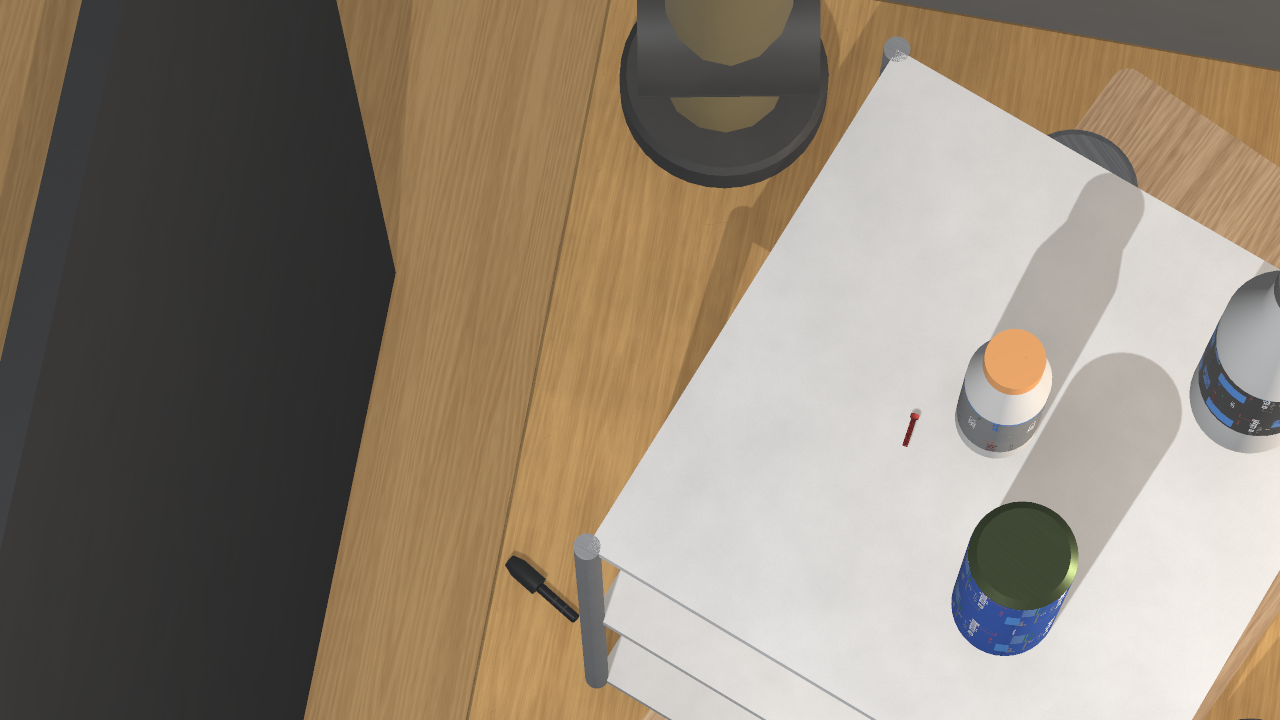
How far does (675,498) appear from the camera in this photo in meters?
2.314

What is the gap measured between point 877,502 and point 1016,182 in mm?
185

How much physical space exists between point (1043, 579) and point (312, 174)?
1.021m

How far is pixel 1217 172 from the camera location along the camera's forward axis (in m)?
2.759

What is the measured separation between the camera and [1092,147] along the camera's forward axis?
264.9cm

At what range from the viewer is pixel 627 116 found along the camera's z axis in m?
2.745

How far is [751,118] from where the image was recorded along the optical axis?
271.6 centimetres

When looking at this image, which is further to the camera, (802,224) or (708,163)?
(708,163)

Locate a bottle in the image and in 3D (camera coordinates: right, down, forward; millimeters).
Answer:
(1003, 394), at (177, 17, 2213)

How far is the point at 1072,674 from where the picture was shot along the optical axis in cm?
229.2

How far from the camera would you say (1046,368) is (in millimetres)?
2226

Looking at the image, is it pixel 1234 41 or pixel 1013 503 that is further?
pixel 1234 41

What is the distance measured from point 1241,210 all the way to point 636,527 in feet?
1.972

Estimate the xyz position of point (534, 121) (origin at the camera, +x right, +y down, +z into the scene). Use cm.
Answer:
(-8.7, -19.7, 375.2)

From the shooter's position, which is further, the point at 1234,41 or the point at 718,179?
the point at 1234,41

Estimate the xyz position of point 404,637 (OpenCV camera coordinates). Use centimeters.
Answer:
(-18.9, 22.3, 365.0)

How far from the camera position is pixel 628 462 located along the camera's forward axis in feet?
8.920

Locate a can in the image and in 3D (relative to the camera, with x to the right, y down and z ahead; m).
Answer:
(1014,578), at (0.178, 0.104, 2.167)

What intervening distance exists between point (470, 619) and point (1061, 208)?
4.531ft
